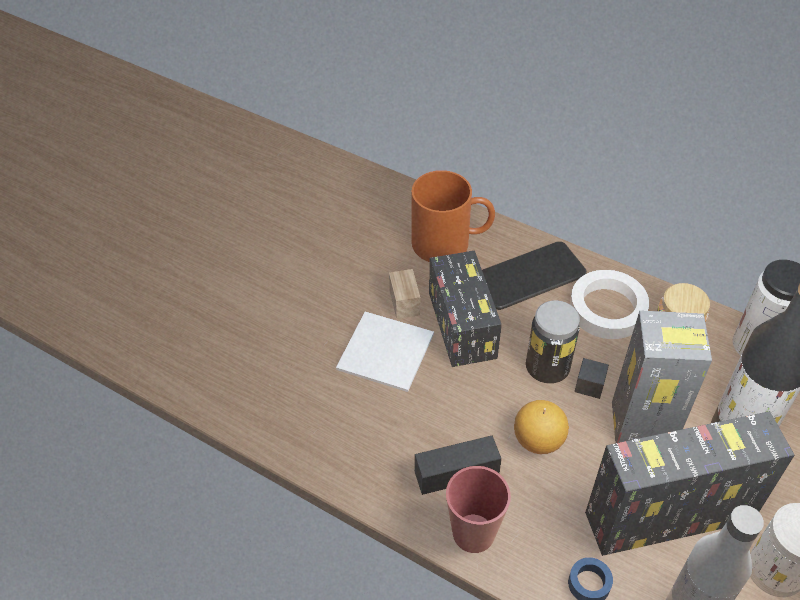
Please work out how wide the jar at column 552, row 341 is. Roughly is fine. 6 centimetres
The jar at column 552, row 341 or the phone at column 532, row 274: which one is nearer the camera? the jar
